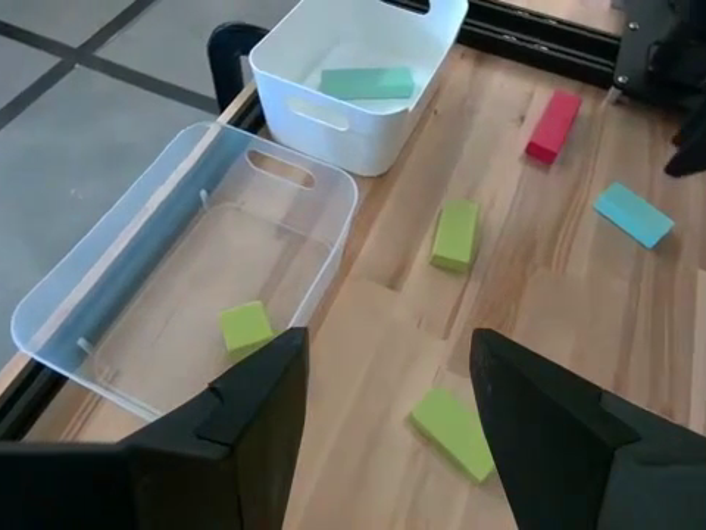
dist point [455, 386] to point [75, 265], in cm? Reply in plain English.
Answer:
Close to 25.6 centimetres.
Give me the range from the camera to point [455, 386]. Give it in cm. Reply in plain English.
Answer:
The depth is 32.9 centimetres.
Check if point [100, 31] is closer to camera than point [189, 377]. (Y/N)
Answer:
N
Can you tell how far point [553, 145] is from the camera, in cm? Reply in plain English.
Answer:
Roughly 43.8 centimetres.
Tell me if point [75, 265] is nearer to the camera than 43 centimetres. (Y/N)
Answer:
Y
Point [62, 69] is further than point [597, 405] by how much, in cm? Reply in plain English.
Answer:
Close to 164.3 centimetres.
